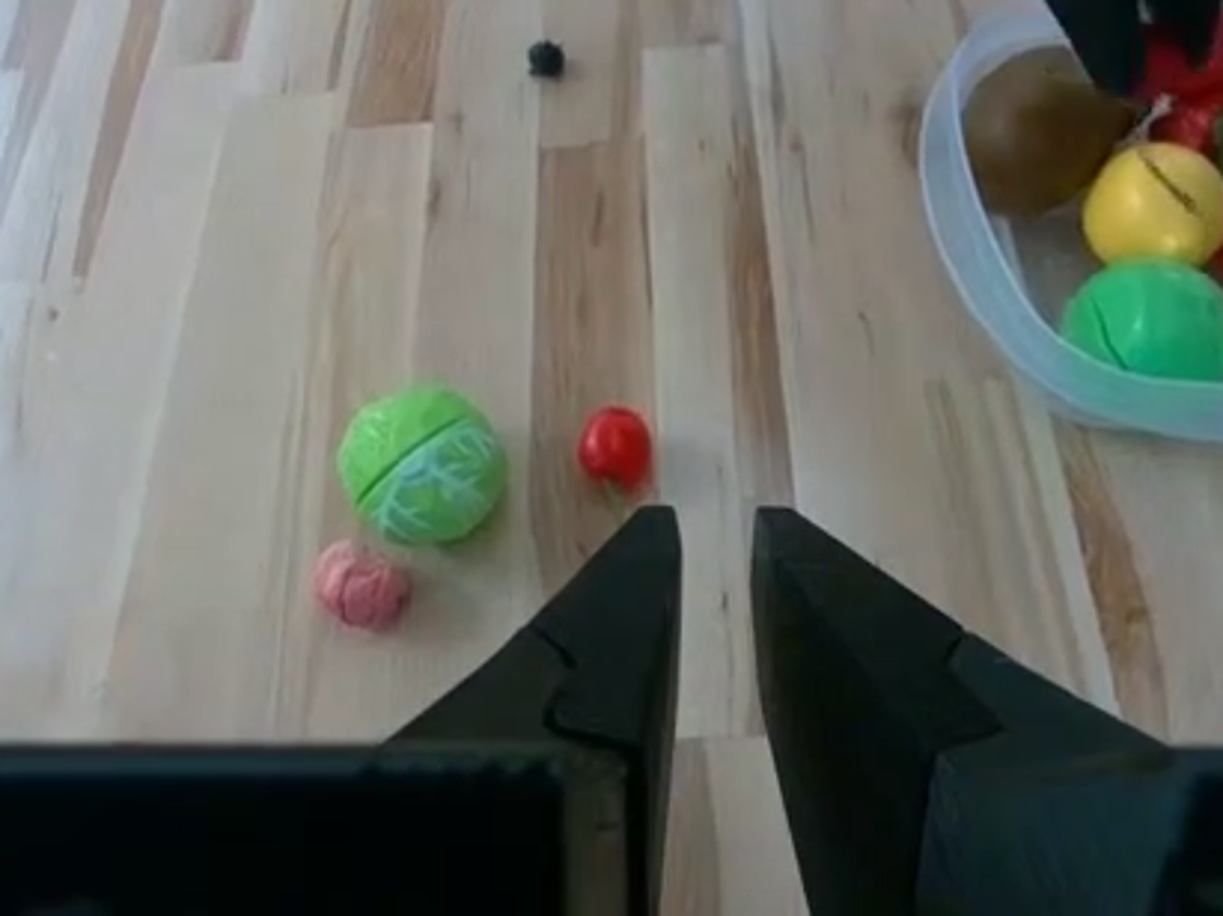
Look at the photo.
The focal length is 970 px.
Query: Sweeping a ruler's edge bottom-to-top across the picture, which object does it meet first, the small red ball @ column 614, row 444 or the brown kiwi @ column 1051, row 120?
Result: the small red ball
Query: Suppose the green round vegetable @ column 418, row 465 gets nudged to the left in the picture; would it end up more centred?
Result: no
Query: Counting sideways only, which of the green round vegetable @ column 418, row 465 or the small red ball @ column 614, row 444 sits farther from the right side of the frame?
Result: the green round vegetable
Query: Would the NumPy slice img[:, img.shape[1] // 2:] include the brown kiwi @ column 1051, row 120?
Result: yes
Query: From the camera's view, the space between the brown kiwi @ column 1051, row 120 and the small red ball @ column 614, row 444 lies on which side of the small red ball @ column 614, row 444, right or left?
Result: right
